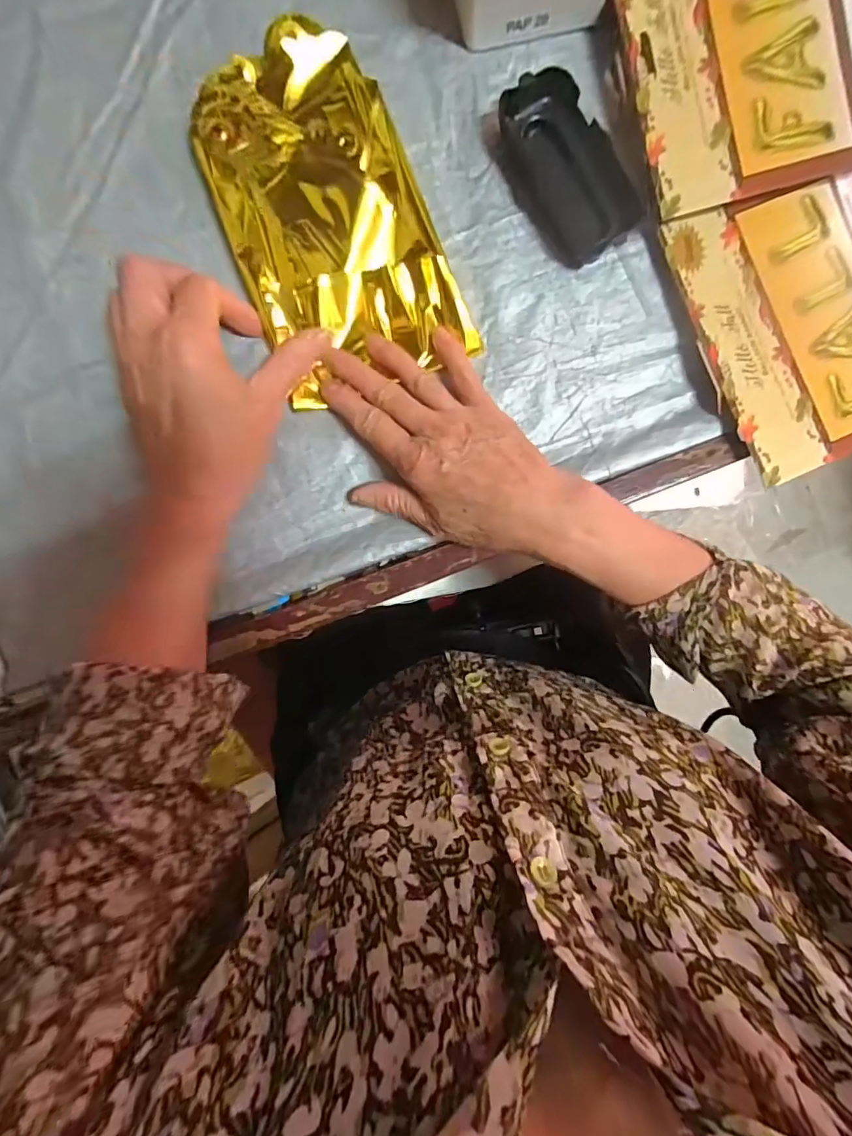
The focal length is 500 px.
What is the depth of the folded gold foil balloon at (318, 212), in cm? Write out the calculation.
Edges: (281, 15), (424, 366)
True size ≈ 24.3 cm
Size in the image = sqrt((424 - 281)^2 + (366 - 15)^2) = 379 px
Distance from the camera = focal length * true size / size in the image = 500 * 24.3 / 379 = 32.1 cm
